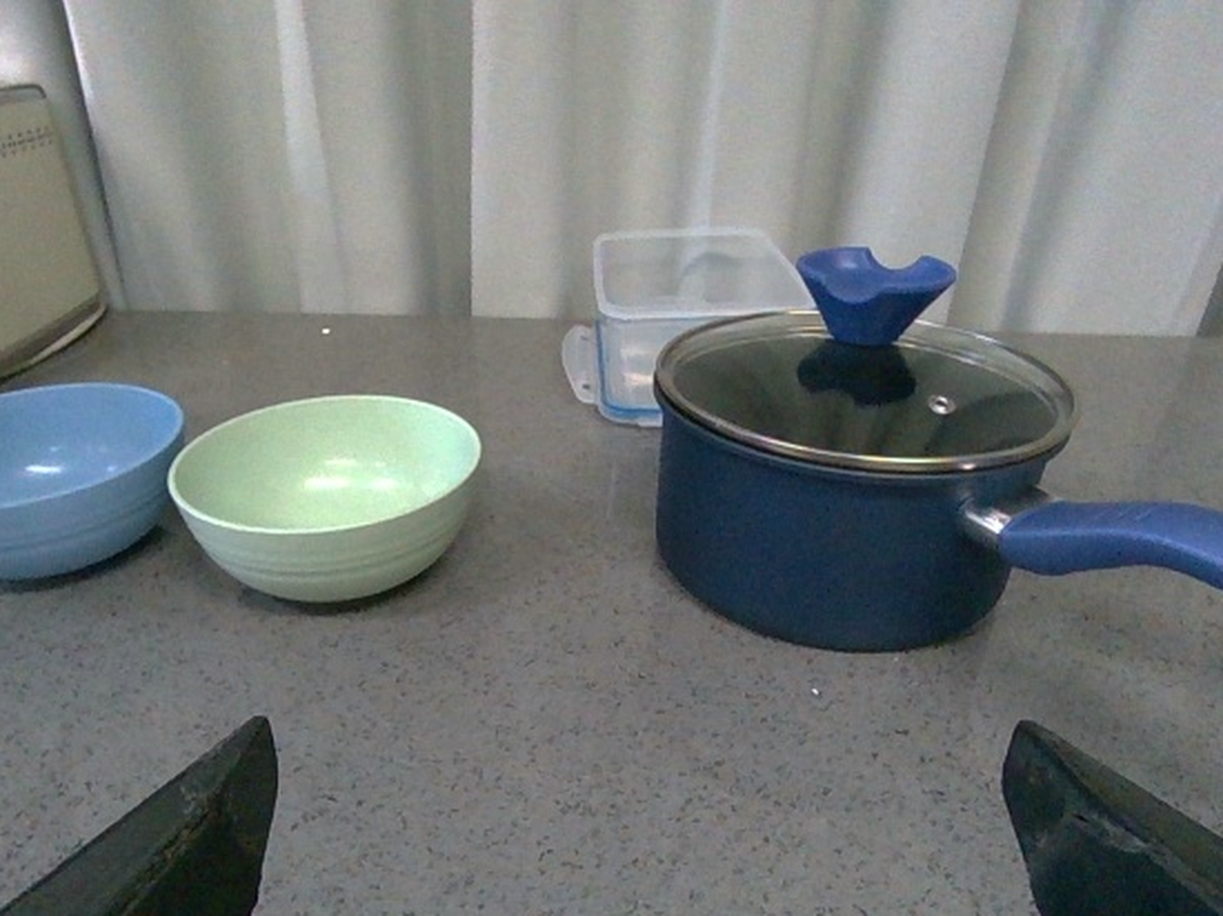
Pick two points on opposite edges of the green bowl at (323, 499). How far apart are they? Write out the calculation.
Physical span ~ 12.2 cm
Edges: (174, 499), (470, 499)
Apparent span = 470 - 174 = 296 px
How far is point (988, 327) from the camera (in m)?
0.75
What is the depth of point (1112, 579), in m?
0.41
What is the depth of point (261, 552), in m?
0.34
